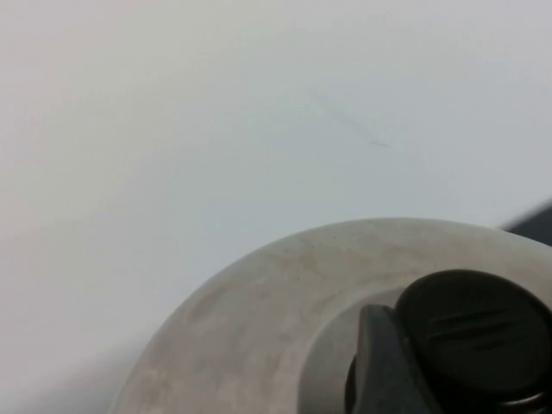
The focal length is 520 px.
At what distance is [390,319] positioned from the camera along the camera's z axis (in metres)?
0.101

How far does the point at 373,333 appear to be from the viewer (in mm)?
97

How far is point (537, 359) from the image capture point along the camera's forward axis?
10.2cm

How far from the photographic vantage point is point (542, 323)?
0.107m

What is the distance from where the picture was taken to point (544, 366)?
0.330 ft

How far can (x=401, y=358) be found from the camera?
86mm
